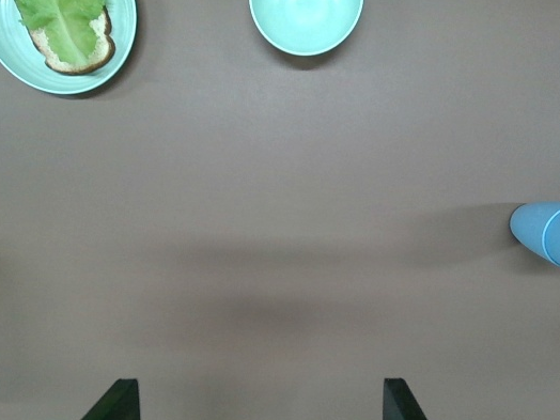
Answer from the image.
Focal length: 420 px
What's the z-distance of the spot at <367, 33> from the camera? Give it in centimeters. 55.0 centimeters
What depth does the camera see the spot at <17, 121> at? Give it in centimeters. 58.1 centimeters
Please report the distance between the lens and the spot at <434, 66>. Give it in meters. 0.553 meters
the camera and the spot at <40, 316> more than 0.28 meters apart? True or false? true
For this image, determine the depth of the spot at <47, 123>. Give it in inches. 22.8 inches
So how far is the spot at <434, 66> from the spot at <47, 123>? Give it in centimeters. 53.1 centimeters
